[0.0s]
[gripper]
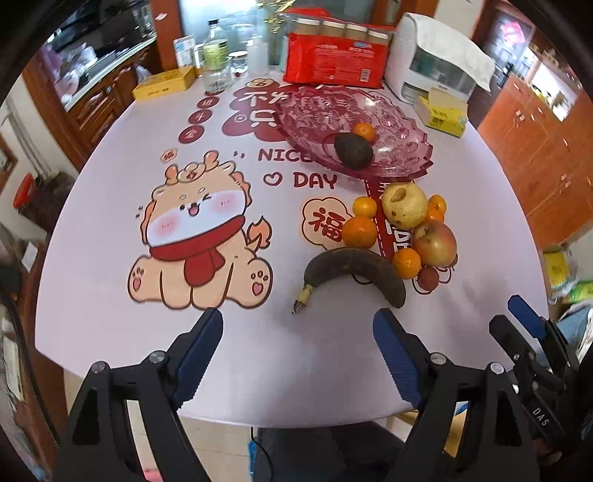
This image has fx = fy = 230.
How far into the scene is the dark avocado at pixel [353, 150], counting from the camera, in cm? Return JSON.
{"result_cm": 31.7}
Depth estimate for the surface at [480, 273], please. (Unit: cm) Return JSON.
{"result_cm": 30.4}
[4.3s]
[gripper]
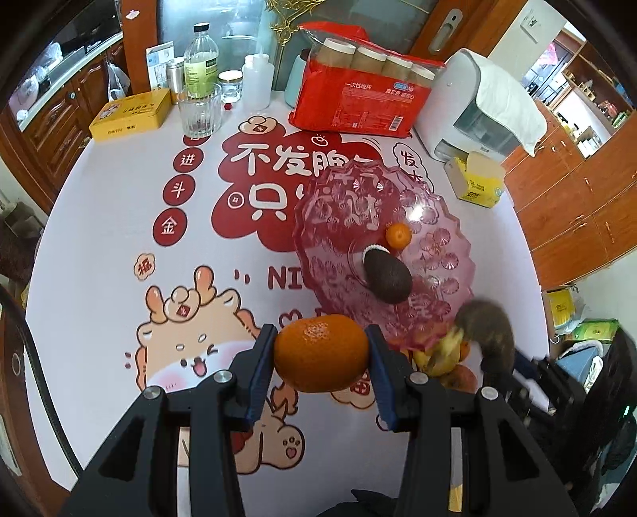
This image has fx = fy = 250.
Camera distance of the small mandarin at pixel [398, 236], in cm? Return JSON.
{"result_cm": 35.1}
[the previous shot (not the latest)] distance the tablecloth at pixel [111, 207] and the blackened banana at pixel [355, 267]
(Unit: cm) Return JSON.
{"result_cm": 41.6}
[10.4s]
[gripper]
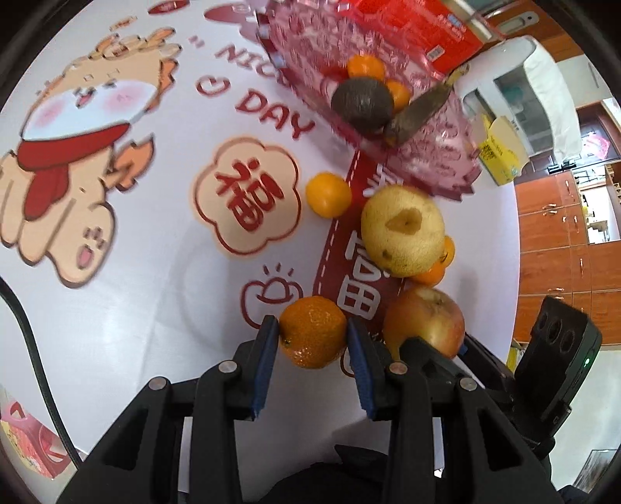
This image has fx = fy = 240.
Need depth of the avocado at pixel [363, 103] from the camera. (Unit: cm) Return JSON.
{"result_cm": 16.2}
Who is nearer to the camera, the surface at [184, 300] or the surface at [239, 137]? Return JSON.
{"result": "surface at [184, 300]"}
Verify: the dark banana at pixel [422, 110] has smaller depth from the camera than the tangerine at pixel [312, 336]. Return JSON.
{"result": false}
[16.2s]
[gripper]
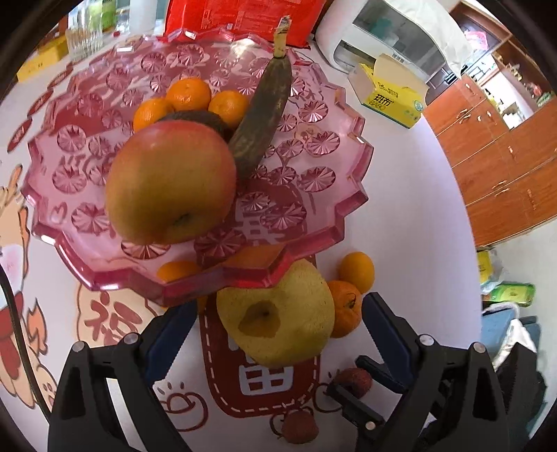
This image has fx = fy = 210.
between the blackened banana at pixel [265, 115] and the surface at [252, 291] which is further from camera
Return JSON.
{"result": "blackened banana at pixel [265, 115]"}
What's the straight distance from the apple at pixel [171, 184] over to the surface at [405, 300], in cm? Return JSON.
{"result_cm": 25.0}
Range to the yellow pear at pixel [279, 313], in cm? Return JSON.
{"result_cm": 9.8}
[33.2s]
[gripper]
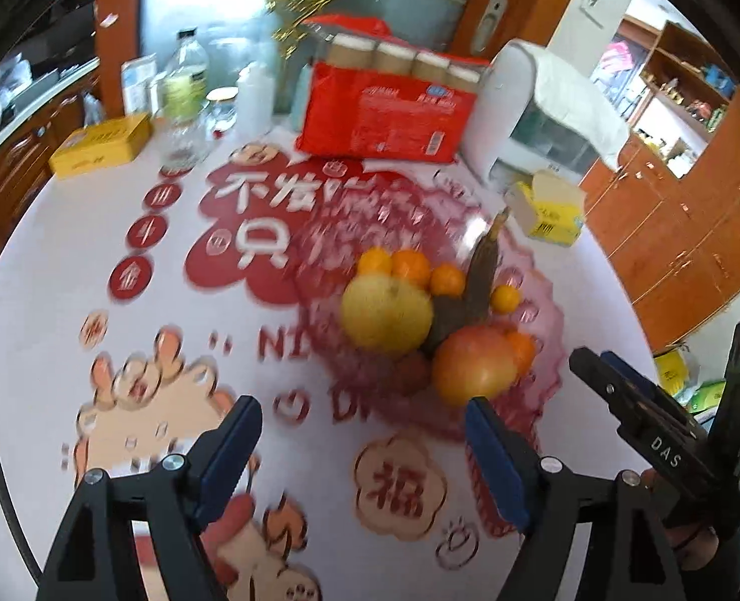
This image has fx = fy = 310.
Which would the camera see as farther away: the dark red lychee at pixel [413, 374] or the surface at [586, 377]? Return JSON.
{"result": "dark red lychee at pixel [413, 374]"}
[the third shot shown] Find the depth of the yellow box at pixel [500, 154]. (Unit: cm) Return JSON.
{"result_cm": 32.5}
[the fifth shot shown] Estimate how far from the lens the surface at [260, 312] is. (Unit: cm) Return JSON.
{"result_cm": 27.4}
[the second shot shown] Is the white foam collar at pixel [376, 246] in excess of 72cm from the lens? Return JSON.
{"result": false}
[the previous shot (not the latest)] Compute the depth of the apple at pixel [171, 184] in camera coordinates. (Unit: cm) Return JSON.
{"result_cm": 7.1}
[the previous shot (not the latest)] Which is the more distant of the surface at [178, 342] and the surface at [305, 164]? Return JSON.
{"result": "surface at [305, 164]"}
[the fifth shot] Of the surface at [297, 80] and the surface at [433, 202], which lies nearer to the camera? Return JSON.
{"result": "surface at [433, 202]"}
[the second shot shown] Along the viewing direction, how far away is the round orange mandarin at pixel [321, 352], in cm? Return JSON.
{"result_cm": 9.4}
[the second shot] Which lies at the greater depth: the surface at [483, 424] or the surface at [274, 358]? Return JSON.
{"result": "surface at [274, 358]"}
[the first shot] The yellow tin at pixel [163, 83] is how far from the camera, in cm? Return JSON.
{"result_cm": 43.3}
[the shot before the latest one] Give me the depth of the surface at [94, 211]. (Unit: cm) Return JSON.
{"result_cm": 9.7}
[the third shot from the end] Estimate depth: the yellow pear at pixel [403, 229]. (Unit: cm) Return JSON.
{"result_cm": 15.3}
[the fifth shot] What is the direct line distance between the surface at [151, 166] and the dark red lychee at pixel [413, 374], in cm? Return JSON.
{"result_cm": 46.8}
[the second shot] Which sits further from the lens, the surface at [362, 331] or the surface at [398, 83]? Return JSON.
{"result": "surface at [398, 83]"}
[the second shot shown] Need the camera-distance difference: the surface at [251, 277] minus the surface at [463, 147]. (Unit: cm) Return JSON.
{"result_cm": -12.9}
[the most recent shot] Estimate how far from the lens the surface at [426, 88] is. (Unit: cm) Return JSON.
{"result_cm": 37.8}
